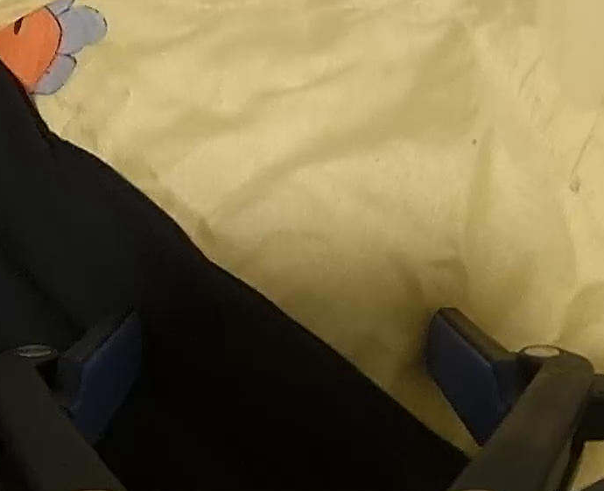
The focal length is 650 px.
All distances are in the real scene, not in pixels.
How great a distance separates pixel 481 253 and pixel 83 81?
0.427 ft

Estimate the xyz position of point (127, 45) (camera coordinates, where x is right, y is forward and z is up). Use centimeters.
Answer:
(-5.7, 19.9, 6.4)

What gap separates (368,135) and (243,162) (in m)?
0.04

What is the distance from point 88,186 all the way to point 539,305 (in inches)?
4.46

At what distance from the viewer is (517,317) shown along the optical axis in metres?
0.15

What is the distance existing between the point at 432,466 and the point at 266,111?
111 millimetres

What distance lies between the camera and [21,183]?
0.15m

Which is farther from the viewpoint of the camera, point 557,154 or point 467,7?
point 467,7

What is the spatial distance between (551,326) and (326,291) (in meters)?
0.06

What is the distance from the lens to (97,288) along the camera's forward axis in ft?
0.44

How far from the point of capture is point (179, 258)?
0.440 feet

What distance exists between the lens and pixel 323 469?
11.8 centimetres

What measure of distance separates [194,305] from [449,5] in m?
0.13

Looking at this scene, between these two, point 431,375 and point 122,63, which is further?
point 122,63

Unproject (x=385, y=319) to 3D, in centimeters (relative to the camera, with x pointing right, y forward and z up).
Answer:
(1.9, 15.0, -1.7)

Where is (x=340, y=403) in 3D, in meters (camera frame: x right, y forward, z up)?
(0.007, 0.120, -0.030)

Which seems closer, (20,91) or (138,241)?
(138,241)

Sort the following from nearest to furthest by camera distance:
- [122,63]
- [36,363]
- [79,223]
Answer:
[36,363] < [79,223] < [122,63]

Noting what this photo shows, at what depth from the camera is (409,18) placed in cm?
19.8

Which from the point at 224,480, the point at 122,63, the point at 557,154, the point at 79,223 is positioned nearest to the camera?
the point at 224,480

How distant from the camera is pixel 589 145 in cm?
17.3

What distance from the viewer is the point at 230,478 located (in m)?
0.12

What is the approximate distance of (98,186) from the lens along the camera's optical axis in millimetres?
153
